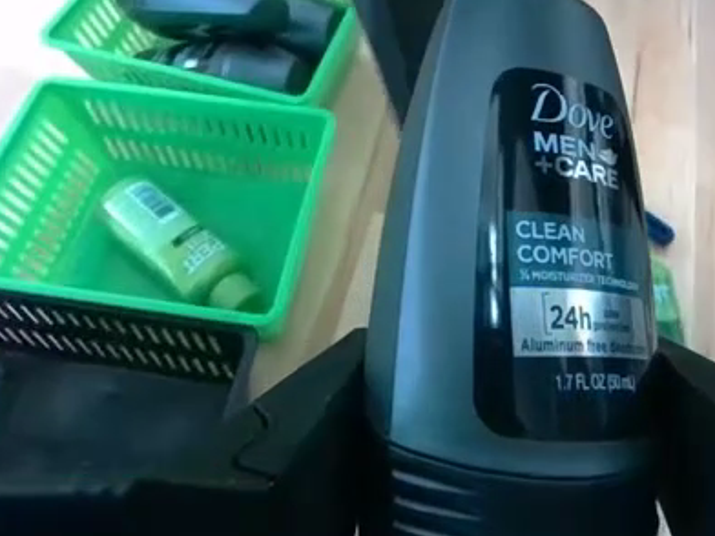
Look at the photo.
what is the distance from camera to point (x=679, y=0) minus the distance to point (x=243, y=416)
[cm] No need to be exact. Just the number.
31

How far away does point (x=418, y=203) sit from the point where this was shot? [cm] No need to be exact. Just the number.
8

Which is farther from the spot the photo was taken from, point (x=115, y=267) or point (x=435, y=237)?
point (x=115, y=267)

